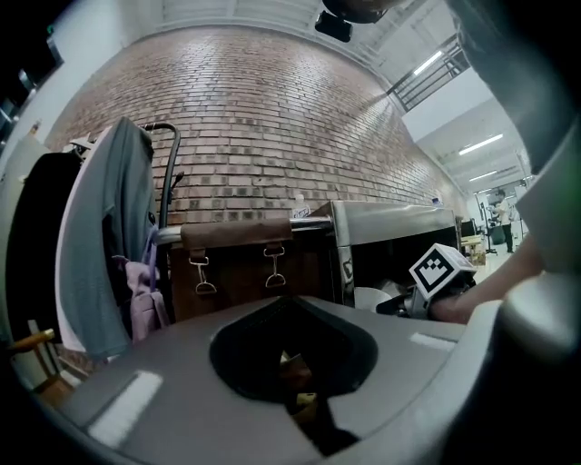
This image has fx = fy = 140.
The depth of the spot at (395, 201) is 1.073 m.
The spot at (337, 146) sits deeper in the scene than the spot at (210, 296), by 0.730 m.
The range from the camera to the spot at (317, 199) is 0.767 m.
